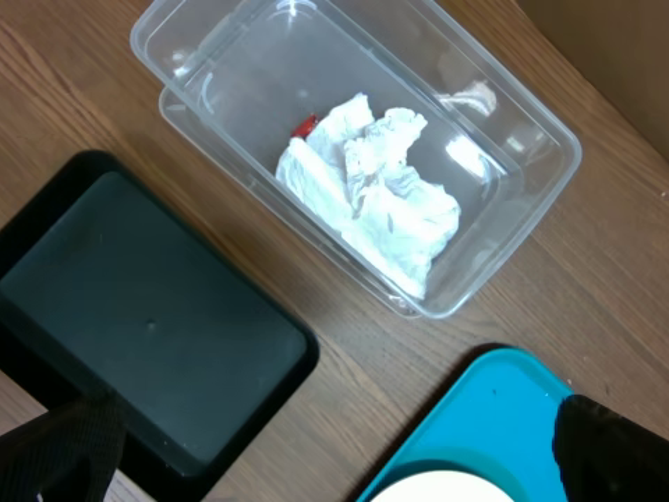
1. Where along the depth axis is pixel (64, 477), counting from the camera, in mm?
78 mm
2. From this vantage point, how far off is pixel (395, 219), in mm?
374 mm
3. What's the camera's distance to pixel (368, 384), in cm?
42.6 cm
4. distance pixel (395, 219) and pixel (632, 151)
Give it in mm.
290 mm
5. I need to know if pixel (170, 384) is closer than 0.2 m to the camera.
nope
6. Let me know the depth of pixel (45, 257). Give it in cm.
40.5 cm
